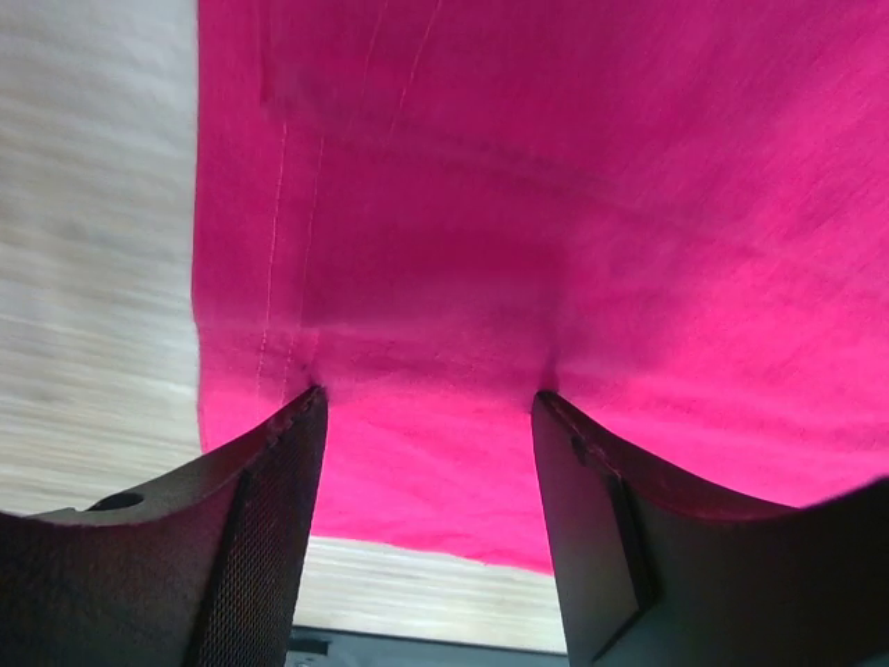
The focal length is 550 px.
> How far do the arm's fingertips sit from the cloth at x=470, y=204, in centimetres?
approx. 6 cm
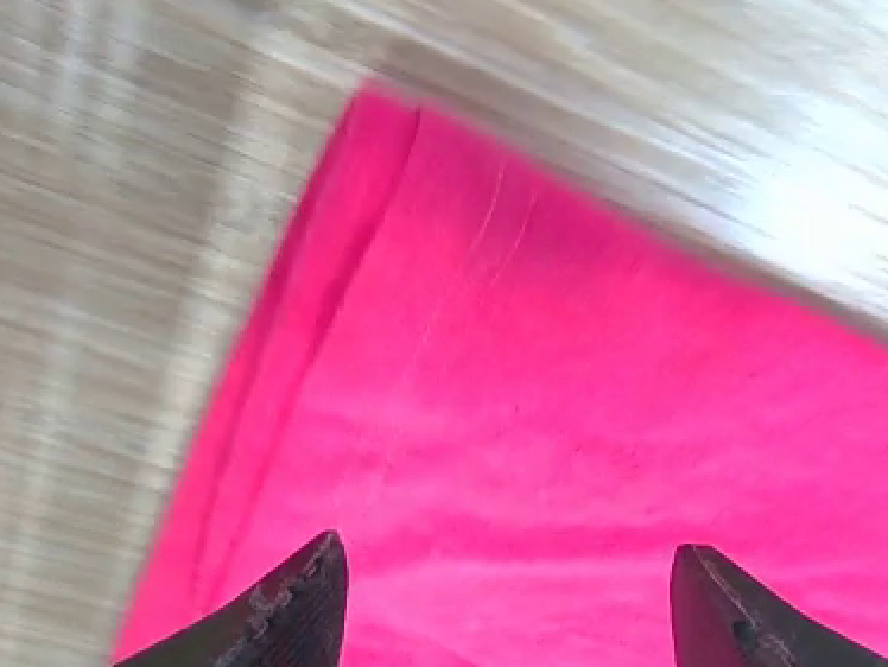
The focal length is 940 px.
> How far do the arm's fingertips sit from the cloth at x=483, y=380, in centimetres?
approx. 4 cm
